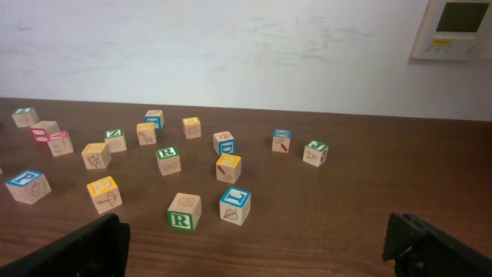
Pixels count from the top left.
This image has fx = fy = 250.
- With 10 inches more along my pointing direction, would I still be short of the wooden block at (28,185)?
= no
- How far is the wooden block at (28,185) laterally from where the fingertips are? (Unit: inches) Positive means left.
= 11.1
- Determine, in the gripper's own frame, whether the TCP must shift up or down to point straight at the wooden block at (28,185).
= down
